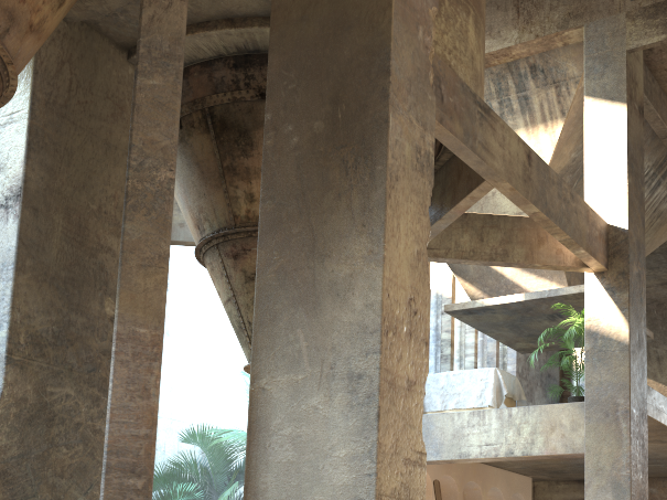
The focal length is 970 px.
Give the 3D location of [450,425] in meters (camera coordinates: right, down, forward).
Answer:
(1.71, 2.54, 13.93)

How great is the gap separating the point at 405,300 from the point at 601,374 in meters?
6.72

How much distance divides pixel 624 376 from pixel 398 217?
6.74 m

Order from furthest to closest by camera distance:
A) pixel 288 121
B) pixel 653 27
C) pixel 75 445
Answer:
1. pixel 653 27
2. pixel 75 445
3. pixel 288 121

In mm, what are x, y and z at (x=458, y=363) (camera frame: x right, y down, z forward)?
(7467, 6732, 57693)

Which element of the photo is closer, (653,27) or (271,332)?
(271,332)

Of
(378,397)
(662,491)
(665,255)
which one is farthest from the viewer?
(665,255)

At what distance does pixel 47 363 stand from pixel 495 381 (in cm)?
779

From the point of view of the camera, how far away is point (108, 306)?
912 centimetres

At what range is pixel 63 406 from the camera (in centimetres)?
847

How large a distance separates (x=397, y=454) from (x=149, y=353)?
1.80 meters

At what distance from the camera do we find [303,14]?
297 inches

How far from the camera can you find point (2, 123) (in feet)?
29.6

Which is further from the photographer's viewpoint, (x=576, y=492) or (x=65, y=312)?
(x=576, y=492)

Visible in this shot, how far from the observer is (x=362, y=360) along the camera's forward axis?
6.28m

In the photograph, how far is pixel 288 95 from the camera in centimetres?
738

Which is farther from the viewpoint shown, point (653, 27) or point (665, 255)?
point (665, 255)

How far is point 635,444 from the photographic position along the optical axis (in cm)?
1206

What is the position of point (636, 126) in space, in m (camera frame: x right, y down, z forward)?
(4.20, -1.68, 13.74)

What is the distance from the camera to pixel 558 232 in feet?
38.3

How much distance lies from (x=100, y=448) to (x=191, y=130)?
10.8 ft

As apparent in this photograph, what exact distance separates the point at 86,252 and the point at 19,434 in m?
1.79

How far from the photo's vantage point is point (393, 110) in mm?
6817
